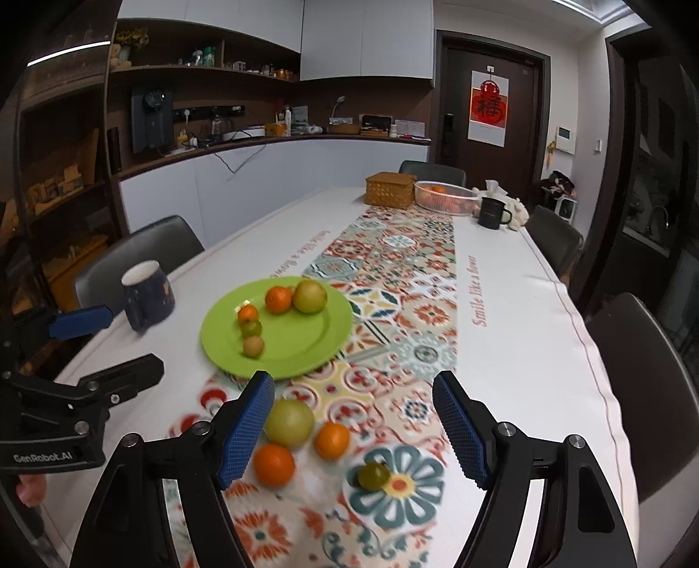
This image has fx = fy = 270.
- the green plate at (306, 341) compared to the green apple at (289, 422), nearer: the green apple
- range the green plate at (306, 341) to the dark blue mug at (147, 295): 10.7 in
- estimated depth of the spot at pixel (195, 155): 35.7 in
